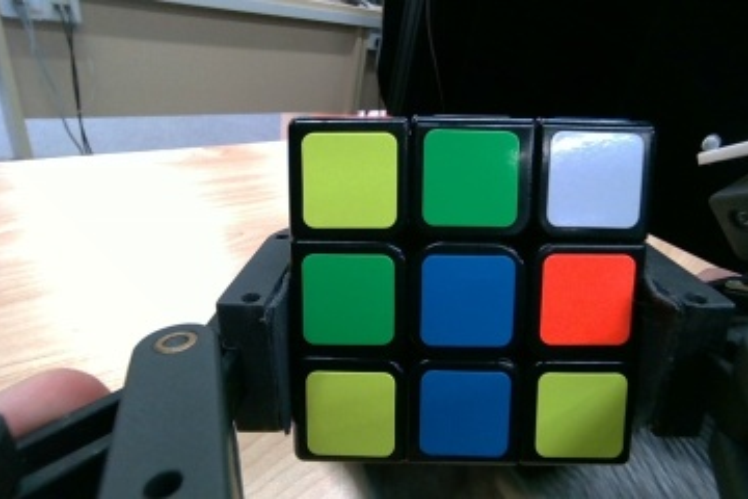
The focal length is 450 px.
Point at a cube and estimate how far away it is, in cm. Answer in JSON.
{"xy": [466, 292], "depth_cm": 8.3}
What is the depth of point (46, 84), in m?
1.25
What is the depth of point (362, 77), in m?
2.00
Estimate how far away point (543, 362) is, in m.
0.09
